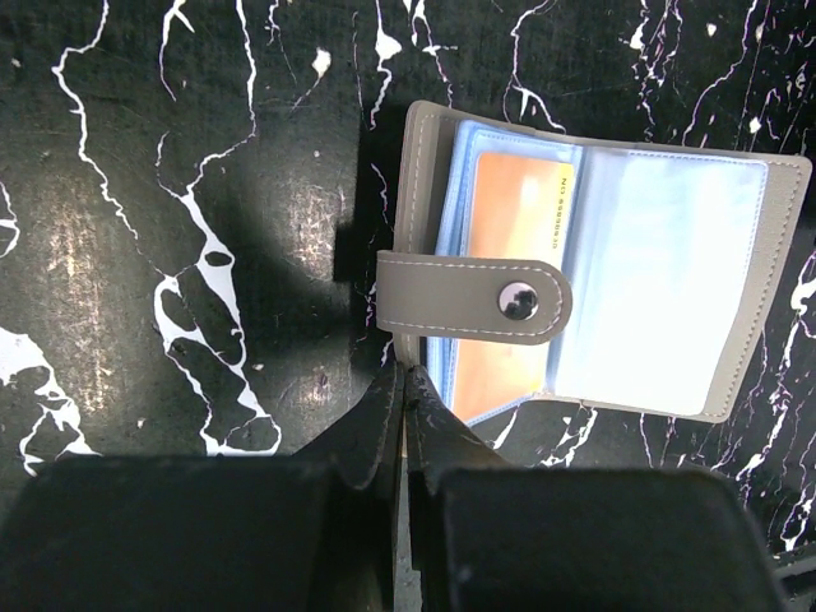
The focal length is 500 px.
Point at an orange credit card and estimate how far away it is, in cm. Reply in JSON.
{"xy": [523, 194], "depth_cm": 16.0}
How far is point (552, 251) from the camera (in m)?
0.178
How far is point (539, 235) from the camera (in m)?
0.171
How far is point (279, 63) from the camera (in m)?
0.141
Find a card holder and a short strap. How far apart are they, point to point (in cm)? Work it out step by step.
Card holder: at (681, 232), depth ~ 17.2 cm
Short strap: at (429, 293), depth ~ 12.9 cm
Gap in the image plane ~ 9.3 cm
Depth gap = 17.2 - 12.9 = 4.3 cm
Total distance = sqrt(gap in the image plane**2 + depth gap**2) = sqrt(9.3**2 + 4.3**2) = 10.2 cm
